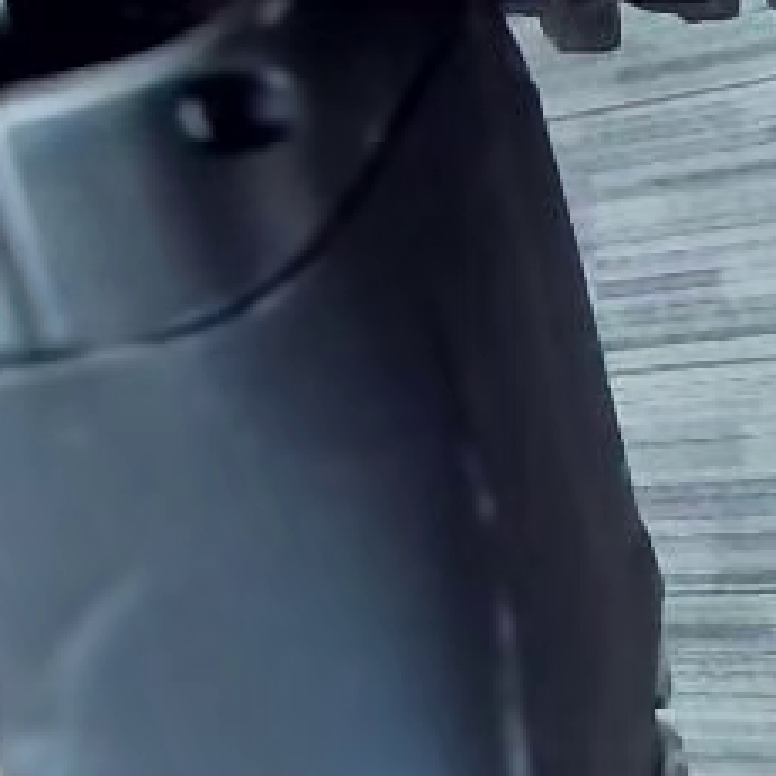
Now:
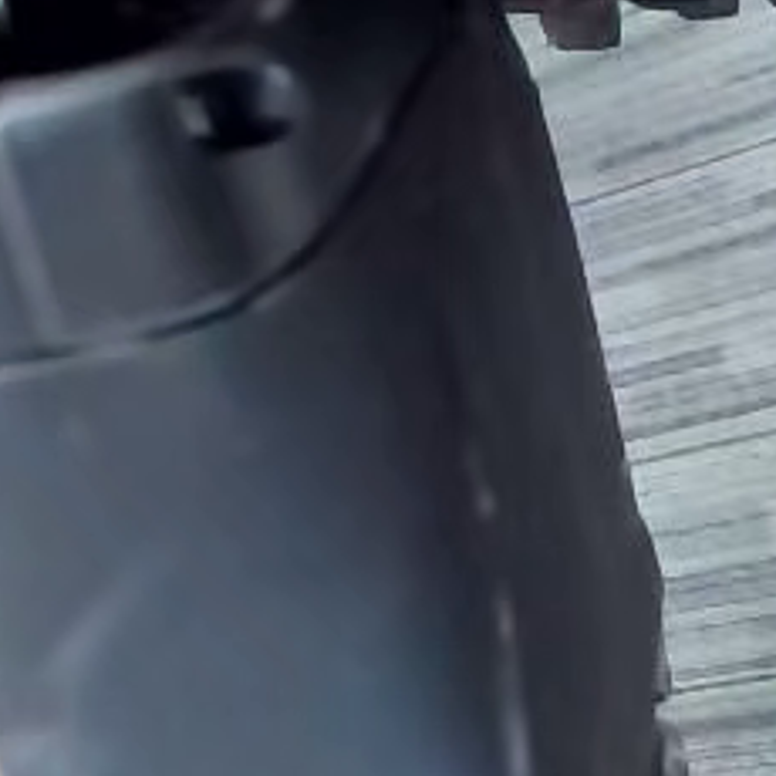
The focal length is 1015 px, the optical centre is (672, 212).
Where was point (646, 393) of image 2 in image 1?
[638, 306]
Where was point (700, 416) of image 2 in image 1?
[689, 335]
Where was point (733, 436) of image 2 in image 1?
[720, 361]
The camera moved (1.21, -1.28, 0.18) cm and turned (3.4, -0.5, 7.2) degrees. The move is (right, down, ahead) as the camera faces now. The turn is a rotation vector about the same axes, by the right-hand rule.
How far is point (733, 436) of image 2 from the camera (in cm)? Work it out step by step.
Match in image 1: (720, 361)
Lens distortion: small
Corrected for the turn = (720, 361) rotated by (-3.4, 0.5, -7.2) degrees = (752, 415)
Shift in y = 415 - 436 = -21 px
Pixels from centre = 415 - 212 = 203 px
Depth = (focal length * move down - pixels from centre * move ahead) / shift = (1015 * (-1.28) - 203 * 0.18) / (-21) = (-1299.2 - 36.54) / (-21) = -1335.74 / (-21) = 63.6 cm
